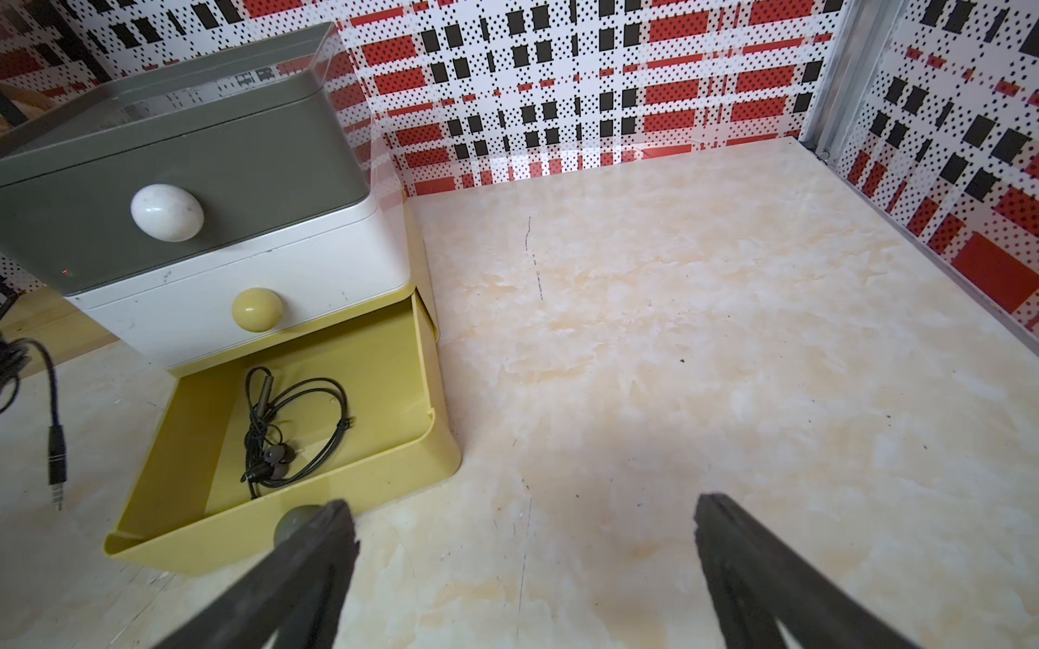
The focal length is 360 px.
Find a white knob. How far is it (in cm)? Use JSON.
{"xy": [164, 208], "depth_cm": 19.3}
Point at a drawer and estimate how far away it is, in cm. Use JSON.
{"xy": [398, 399], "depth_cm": 31.1}
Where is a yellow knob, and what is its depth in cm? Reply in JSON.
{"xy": [257, 307], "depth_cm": 24.5}
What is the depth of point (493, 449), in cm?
27.4
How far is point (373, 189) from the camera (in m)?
0.26
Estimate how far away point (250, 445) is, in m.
0.29
